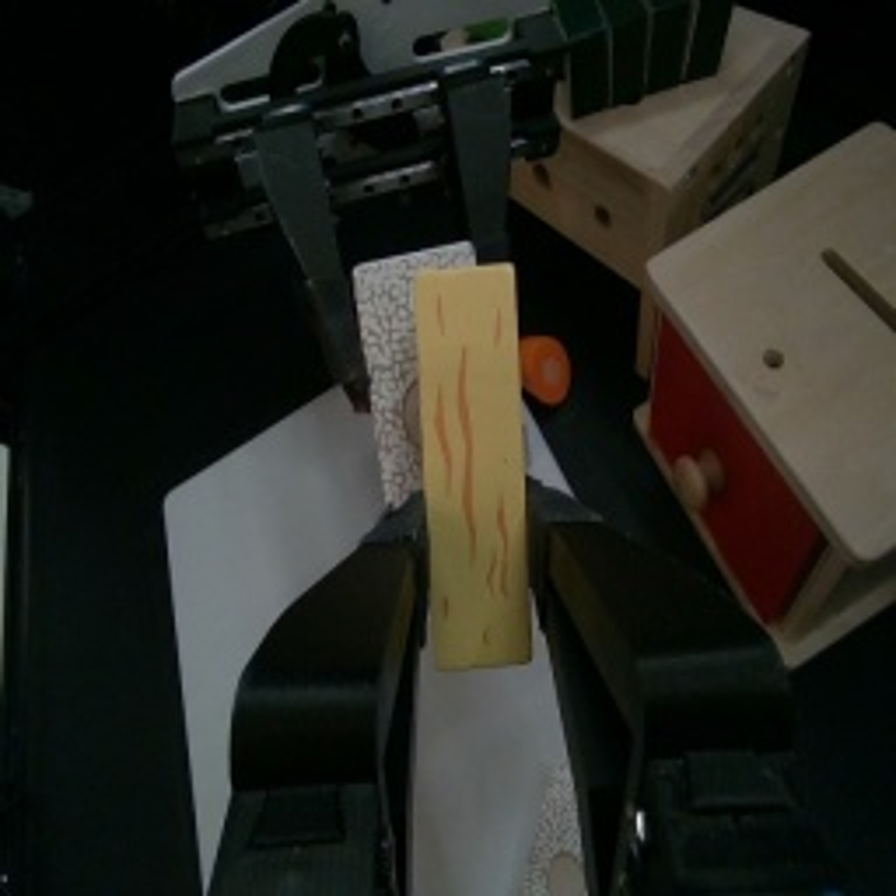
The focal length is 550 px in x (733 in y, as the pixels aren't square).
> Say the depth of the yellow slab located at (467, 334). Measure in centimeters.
13.1 cm
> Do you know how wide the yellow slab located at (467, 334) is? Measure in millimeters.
23 mm
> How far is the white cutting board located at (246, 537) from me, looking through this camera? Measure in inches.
15.3 in
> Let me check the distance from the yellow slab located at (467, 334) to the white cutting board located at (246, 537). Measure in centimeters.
30.4 cm
